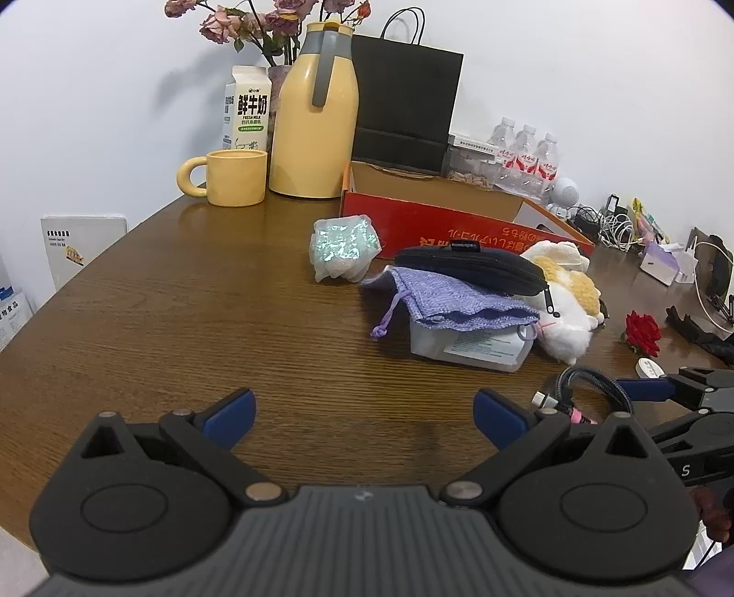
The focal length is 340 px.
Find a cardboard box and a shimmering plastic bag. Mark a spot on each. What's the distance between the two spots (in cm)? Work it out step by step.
Cardboard box: pixel (411, 210), depth ≈ 34.1 cm
Shimmering plastic bag: pixel (345, 245), depth ≈ 28.5 cm
Gap in the image plane ≈ 8.0 cm
Depth gap = 34.1 - 28.5 = 5.6 cm
Distance = sqrt(gap in the image plane^2 + depth gap^2) = sqrt(8.0^2 + 5.6^2) = 9.8 cm
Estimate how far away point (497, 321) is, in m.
0.206
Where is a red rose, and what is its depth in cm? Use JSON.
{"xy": [643, 332], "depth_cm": 28.8}
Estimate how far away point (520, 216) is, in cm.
55.7
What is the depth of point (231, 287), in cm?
28.2
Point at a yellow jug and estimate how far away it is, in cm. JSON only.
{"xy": [319, 94], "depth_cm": 43.3}
